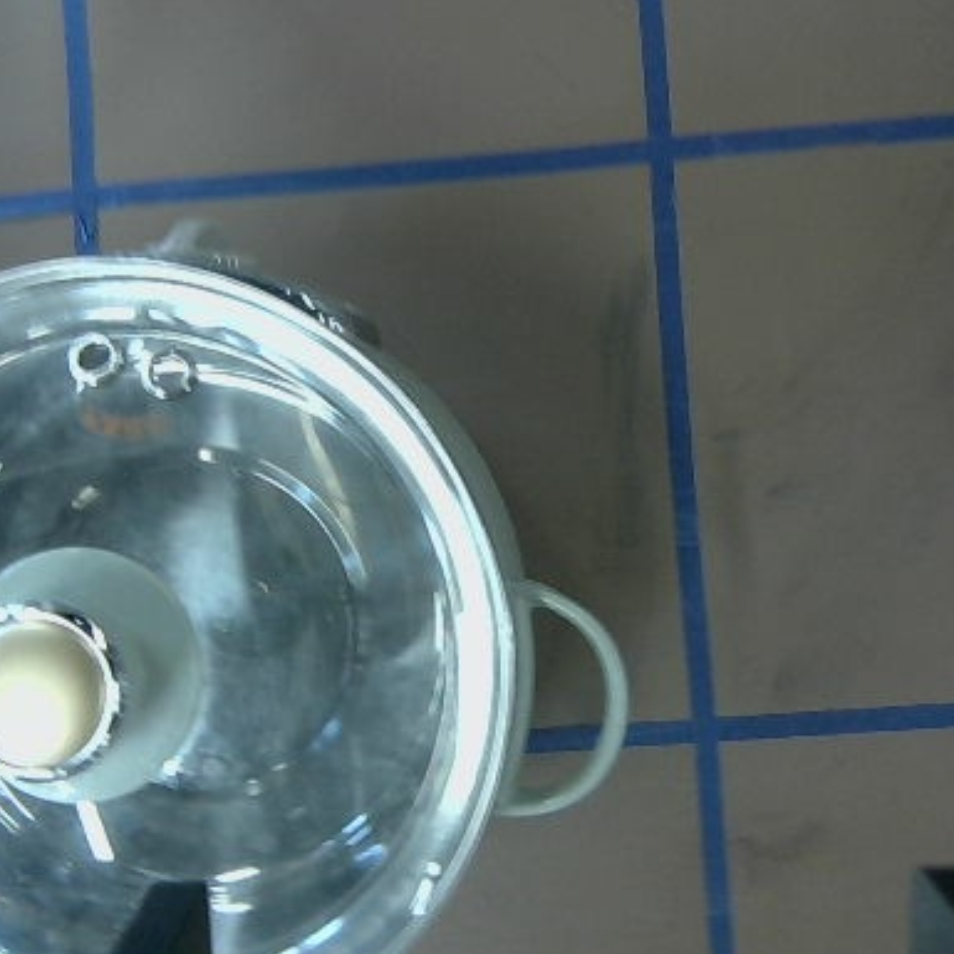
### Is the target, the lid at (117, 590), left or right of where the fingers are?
left

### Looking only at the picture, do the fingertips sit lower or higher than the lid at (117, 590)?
lower

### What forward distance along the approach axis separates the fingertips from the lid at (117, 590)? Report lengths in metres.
approximately 0.150 m

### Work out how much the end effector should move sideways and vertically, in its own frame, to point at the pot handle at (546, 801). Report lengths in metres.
right 0.019 m, down 0.103 m

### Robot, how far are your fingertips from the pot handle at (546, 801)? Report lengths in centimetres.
approximately 31.5 cm

